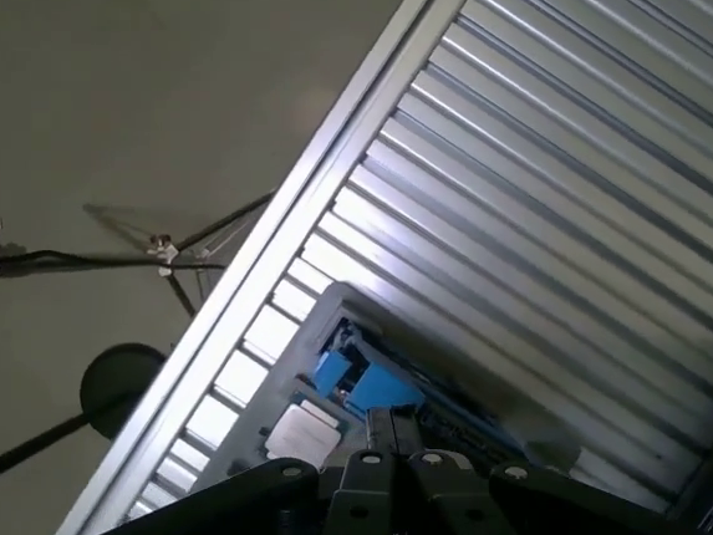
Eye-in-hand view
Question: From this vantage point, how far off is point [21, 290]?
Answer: 116.9 centimetres

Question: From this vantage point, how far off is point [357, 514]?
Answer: 8.6 centimetres

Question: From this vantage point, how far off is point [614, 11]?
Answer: 34.7 centimetres

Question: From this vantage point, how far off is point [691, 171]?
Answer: 34.7 centimetres

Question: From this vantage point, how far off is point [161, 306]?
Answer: 117.6 centimetres

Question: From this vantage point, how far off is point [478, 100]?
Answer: 34.9 centimetres

